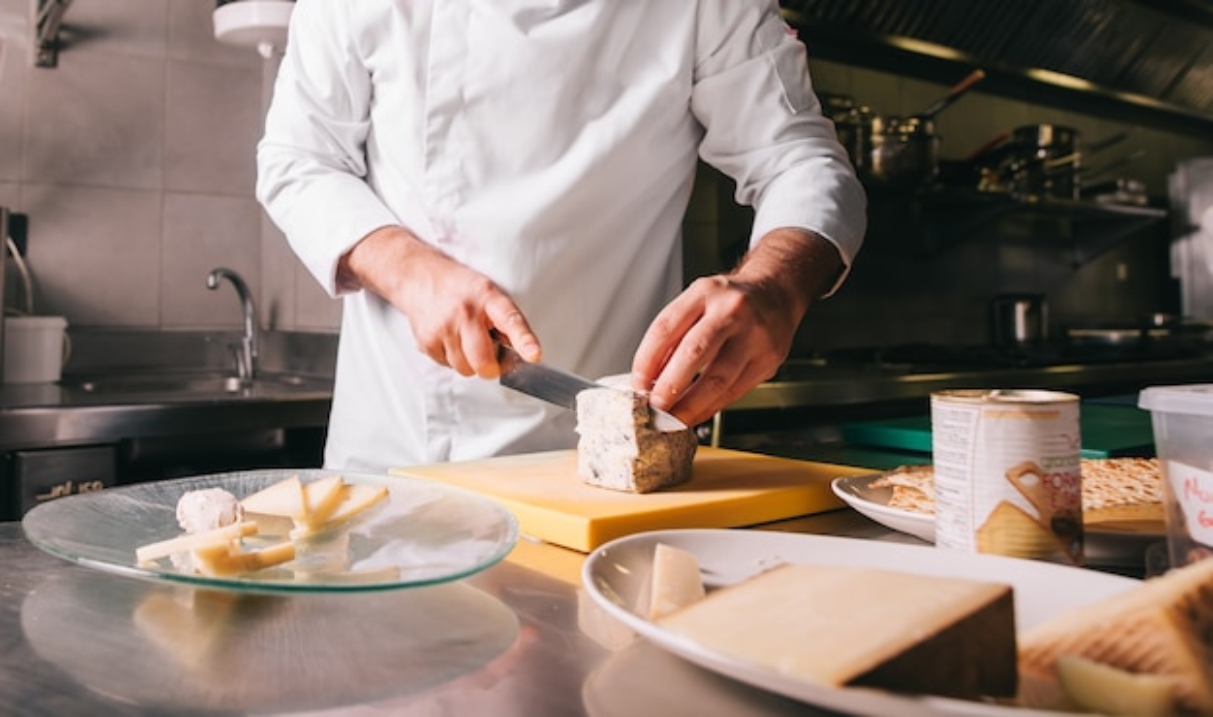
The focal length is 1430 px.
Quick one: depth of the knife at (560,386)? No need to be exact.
Estimated at 1.26 metres.
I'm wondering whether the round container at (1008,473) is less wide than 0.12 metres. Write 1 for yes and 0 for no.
1
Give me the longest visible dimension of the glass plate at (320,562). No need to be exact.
About 0.32 metres.
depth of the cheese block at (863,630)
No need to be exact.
0.67 metres.
